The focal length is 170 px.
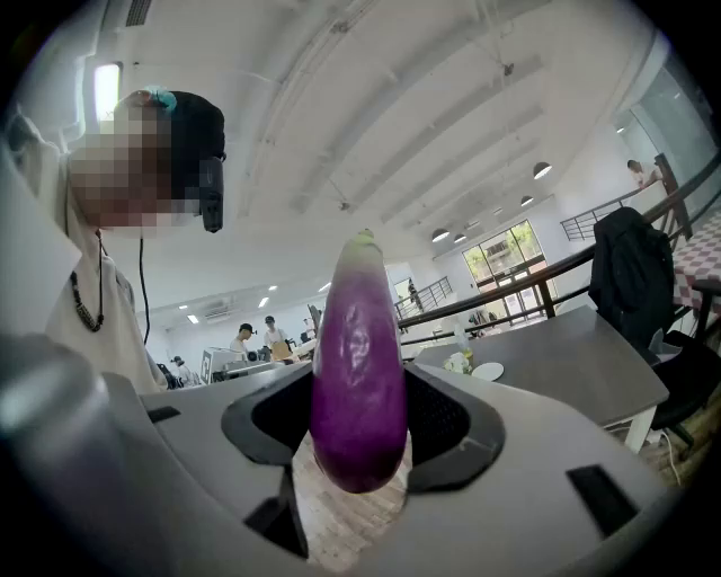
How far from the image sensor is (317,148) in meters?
2.146

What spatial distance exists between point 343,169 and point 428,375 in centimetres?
355.1

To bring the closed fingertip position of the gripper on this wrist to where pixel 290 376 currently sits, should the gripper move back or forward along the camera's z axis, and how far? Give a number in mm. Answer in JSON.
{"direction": "back", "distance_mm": 31}

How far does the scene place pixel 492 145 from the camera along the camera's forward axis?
2.784 m

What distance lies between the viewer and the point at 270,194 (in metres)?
2.476

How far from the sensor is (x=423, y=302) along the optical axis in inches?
226.78

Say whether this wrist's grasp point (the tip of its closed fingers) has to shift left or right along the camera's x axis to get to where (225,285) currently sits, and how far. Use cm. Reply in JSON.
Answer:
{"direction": "left", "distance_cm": 190.0}

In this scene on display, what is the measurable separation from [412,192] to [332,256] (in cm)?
284.5

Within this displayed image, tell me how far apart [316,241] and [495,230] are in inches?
261.11

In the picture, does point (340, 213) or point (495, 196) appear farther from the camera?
point (495, 196)

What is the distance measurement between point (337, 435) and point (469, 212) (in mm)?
7268

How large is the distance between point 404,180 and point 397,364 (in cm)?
453.6

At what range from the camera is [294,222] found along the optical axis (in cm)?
316.6

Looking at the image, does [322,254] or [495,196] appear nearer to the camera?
[322,254]

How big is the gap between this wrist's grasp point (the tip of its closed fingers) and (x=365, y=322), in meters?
0.044

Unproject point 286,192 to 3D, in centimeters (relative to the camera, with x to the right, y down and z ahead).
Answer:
(-125.4, -154.9, 255.7)

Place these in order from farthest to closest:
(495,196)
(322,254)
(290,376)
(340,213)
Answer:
(495,196) → (340,213) → (322,254) → (290,376)

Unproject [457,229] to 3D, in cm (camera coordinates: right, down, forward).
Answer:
(381.0, -214.1, 603.3)

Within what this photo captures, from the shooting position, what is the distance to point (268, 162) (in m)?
1.772

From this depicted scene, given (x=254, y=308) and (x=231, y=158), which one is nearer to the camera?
(x=231, y=158)

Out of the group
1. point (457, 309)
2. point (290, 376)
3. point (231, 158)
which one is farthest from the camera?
point (231, 158)

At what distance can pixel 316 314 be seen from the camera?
10.709 ft

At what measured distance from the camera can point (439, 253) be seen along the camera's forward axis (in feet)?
22.708

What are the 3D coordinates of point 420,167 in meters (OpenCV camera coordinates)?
(1.371, -2.671, 3.363)

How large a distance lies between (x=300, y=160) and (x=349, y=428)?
3074mm

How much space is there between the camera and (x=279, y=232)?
287.9 cm

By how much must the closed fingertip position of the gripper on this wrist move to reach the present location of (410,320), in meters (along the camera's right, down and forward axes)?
(0.460, 0.283, 1.399)
